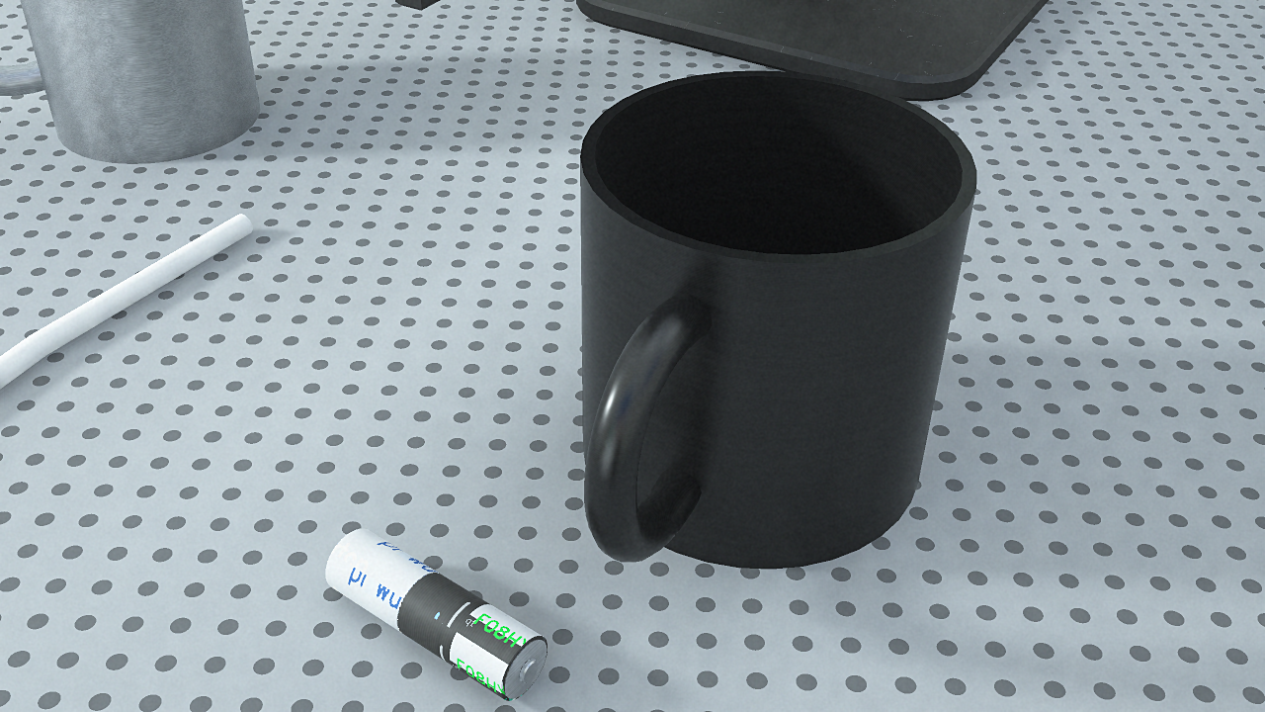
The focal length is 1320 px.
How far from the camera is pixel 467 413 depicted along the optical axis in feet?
1.100

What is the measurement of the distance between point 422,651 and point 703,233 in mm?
125

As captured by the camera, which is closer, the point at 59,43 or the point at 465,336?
the point at 465,336

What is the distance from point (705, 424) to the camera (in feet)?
0.893

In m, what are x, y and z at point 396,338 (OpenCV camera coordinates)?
(-0.064, -0.005, 0.360)

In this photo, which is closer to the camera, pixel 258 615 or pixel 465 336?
pixel 258 615

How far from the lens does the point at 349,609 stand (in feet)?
0.927

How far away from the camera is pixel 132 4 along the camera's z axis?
1.325 feet

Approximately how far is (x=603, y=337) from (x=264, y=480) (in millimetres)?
94

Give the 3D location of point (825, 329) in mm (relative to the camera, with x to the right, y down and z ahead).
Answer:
(37, -5, 255)

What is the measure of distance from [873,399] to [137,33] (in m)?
0.269

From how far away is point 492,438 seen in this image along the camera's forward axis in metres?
0.328

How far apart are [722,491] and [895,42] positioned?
274 mm

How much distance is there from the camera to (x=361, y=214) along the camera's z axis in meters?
0.412

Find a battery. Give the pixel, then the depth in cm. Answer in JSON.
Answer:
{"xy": [437, 613], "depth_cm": 26.5}

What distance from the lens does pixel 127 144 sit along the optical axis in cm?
43.1

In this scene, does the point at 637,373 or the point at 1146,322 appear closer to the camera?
the point at 637,373

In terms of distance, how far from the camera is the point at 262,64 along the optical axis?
49.7 cm
